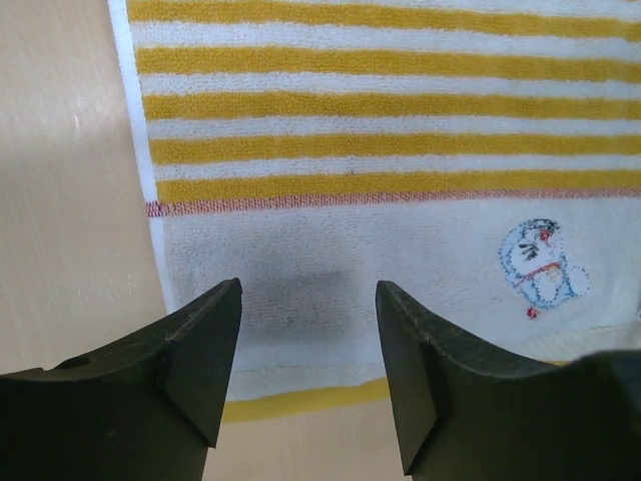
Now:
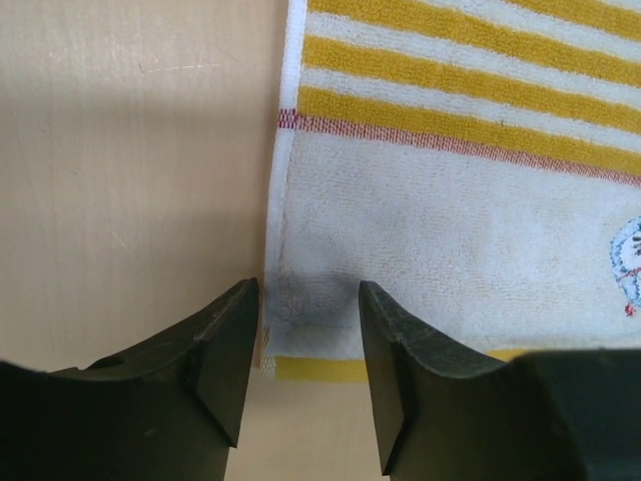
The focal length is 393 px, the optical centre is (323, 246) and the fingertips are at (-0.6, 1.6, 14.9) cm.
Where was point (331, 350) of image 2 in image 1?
[243, 392]
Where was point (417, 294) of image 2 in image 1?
[308, 339]
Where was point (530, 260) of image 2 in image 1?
[416, 285]
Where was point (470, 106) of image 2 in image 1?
[316, 165]
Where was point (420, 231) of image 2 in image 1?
[299, 280]
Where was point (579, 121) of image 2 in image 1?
[427, 156]
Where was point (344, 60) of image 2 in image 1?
[186, 154]
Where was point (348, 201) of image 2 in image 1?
[224, 266]
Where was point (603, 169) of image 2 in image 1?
[470, 190]
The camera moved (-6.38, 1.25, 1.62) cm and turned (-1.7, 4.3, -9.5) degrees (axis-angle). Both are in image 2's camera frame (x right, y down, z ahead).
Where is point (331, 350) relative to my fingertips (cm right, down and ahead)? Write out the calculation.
In image 1: (243, 392)
Lens distortion: small
Without the rotation = (243, 392) rotated by (1.7, -4.3, 9.5) degrees = (190, 364)
Disparity in x = 190 − 331 = -141 px
Pixels from centre = 190 − 323 = -133 px
Depth = (focal length × move right − pixels from centre × move ahead) ÷ disparity = (393 × (-6.38) − (-133) × 1.62) ÷ (-141) = (-2507.34 − (-215.46)) ÷ (-141) = -2291.88 ÷ (-141) = 16.3 cm
Right of the camera = (x − centre x) × depth ÷ focal length = (331 − 323) × 16.3 ÷ 393 = 0.3 cm
Down from the camera = (y − centre y) × depth ÷ focal length = (350 − 246) × 16.3 ÷ 393 = 4.3 cm
From the fingertips = (right, down, depth) − fingertips = (0.3, 4.3, 16.3) − (-0.6, 1.6, 14.9) = (0.9, 2.7, 1.4) cm
If I closed now, would that point be between the fingertips? no
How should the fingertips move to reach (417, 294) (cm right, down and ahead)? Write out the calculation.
In image 1: (308, 339)
Lens distortion: small
Without the rotation = (308, 339) rotated by (1.7, -4.3, 9.5) degrees = (264, 321)
Disparity in x = 264 − 417 = -153 px
Pixels from centre = 264 − 323 = -59 px
Depth = (focal length × move right − pixels from centre × move ahead) ÷ disparity = (393 × (-6.38) − (-59) × 1.62) ÷ (-153) = (-2507.34 − (-95.58)) ÷ (-153) = -2411.76 ÷ (-153) = 15.8 cm
Right of the camera = (x − centre x) × depth ÷ focal length = (417 − 323) × 15.8 ÷ 393 = 3.8 cm
Down from the camera = (y − centre y) × depth ÷ focal length = (294 − 246) × 15.8 ÷ 393 = 1.9 cm
From the fingertips = (right, down, depth) − fingertips = (3.8, 1.9, 15.8) − (-0.6, 1.6, 14.9) = (4.4, 0.3, 0.9) cm
If I closed now, would that point be between the fingertips? maybe
